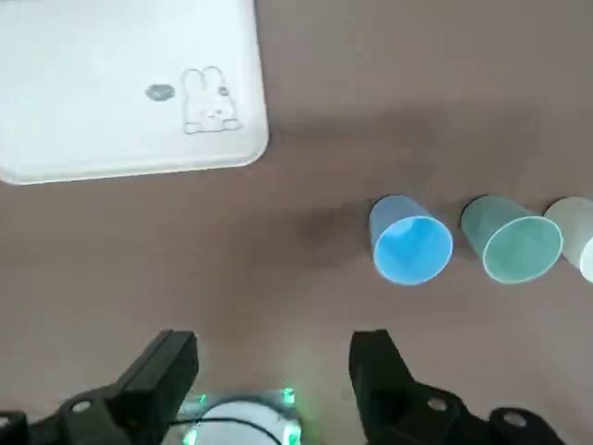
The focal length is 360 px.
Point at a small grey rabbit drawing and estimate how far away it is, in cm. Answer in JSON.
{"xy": [210, 103], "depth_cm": 36.3}
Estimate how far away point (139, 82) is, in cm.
35.3
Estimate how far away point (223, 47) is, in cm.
34.1
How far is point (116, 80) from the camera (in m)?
0.35
